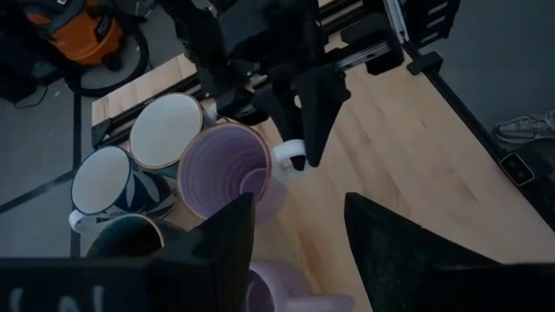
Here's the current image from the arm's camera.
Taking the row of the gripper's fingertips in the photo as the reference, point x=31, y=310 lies below it.
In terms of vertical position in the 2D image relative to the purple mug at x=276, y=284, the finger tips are further up.
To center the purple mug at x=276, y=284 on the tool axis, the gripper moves 0.5 in left and 5.0 in down.
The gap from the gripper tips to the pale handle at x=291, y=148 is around 5.2 in.
